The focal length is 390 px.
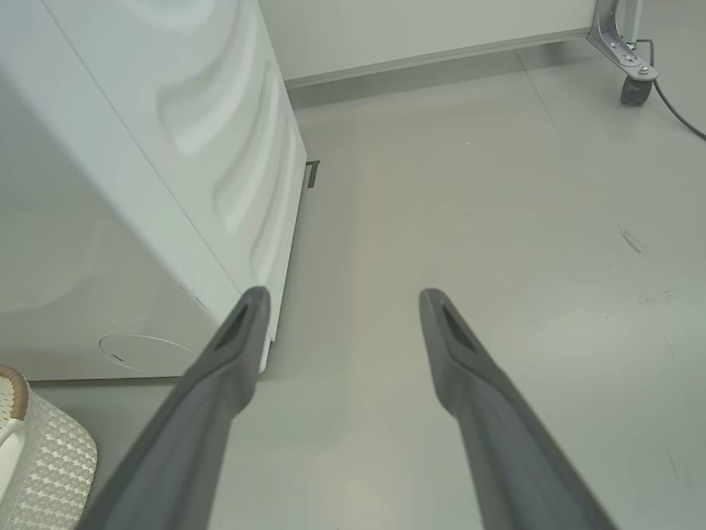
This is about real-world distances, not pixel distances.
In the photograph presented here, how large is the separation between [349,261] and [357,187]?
0.18 meters

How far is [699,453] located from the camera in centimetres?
34.4

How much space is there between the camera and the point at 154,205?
11.05 inches

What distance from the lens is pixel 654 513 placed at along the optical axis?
12.57 inches

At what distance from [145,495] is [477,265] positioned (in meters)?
0.53

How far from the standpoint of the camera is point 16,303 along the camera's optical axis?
1.086ft

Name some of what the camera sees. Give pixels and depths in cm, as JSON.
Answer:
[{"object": "floor", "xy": [532, 295], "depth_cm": 49.2}]

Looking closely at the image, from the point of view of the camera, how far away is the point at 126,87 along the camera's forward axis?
261 mm

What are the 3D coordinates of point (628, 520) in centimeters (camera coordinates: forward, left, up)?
(31.8, -23.3, -21.6)

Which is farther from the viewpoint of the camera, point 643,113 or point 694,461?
point 643,113

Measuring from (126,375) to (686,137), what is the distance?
0.90 meters

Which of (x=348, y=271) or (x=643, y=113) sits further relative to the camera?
(x=643, y=113)

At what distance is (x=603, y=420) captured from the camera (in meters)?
0.38

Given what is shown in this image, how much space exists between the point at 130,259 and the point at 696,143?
2.632 feet

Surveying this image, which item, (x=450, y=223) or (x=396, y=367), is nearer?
(x=396, y=367)

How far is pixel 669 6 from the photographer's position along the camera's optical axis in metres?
0.96

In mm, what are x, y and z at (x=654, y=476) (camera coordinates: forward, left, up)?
(339, -268, -188)

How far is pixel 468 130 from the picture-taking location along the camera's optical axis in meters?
0.76
